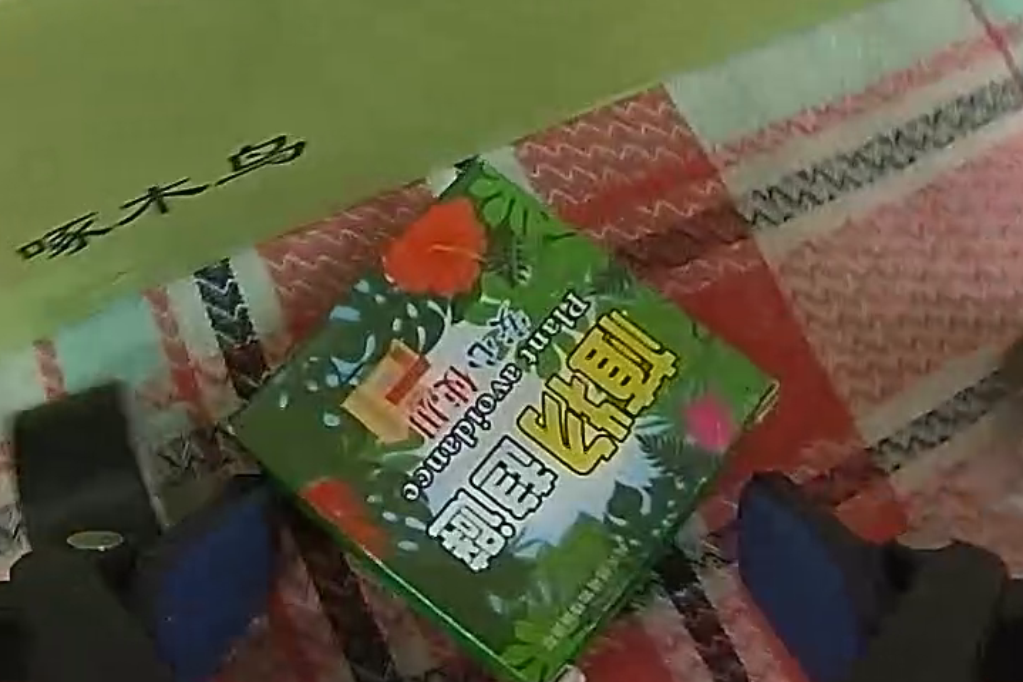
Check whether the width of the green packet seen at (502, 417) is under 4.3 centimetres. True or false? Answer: false
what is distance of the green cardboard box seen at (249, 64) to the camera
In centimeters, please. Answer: 13.2 centimetres
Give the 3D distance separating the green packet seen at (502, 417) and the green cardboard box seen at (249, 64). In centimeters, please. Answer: 6.2 centimetres
